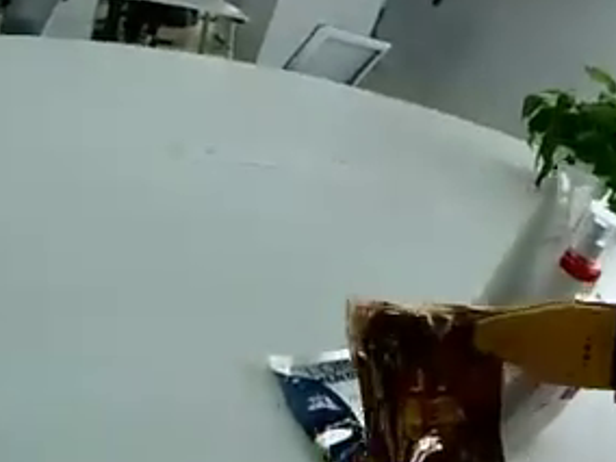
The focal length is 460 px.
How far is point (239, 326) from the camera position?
319 mm

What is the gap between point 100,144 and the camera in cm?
49.2

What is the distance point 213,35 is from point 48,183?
3.098 meters

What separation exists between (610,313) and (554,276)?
177mm

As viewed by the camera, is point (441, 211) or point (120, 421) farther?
point (441, 211)

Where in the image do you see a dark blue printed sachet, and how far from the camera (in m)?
(317,402), 0.274 m

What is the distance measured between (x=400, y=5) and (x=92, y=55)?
3.303m

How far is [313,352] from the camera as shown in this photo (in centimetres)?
31.9

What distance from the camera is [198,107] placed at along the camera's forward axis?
69.3cm

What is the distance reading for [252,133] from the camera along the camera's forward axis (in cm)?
66.2

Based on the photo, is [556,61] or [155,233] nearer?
[155,233]

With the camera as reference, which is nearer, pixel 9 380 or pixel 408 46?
pixel 9 380

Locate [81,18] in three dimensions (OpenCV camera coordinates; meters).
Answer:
(-1.118, -1.033, 1.861)

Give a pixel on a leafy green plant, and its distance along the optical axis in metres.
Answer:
[597,142], 0.836 metres

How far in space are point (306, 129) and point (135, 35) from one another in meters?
2.936

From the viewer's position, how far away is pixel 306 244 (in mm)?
444

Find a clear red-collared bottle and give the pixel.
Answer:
(584, 257)

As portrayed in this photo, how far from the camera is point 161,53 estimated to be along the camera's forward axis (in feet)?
3.150

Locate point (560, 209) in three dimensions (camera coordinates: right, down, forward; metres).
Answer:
(0.148, -0.015, 0.241)

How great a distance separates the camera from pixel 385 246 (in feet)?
1.610

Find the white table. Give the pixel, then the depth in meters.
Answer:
(46,287), 0.287 meters
